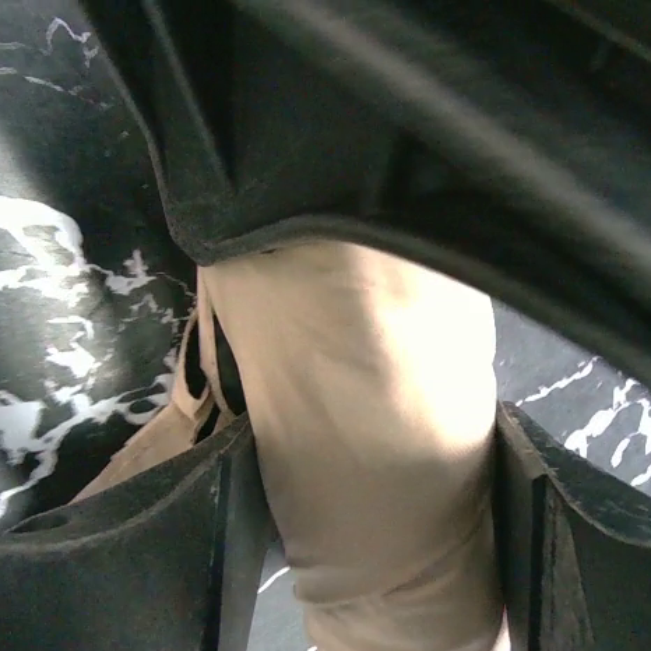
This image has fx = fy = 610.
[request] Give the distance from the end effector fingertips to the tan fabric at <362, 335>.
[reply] Around 0.048 m, I'd say.
